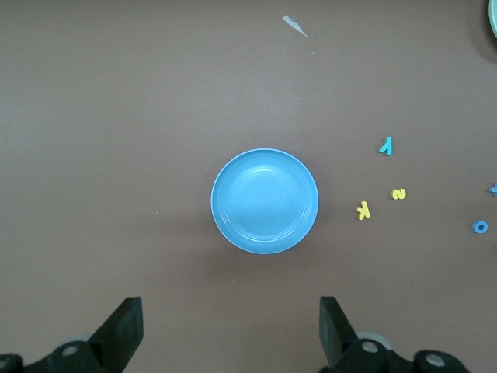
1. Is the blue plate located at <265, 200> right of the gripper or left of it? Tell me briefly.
Right.
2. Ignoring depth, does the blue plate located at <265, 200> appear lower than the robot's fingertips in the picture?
No.
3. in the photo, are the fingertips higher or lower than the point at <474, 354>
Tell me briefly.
In the photo, the fingertips appear higher than the point at <474, 354>.
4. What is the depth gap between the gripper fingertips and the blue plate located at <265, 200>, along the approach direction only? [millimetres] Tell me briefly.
Approx. 409 mm.
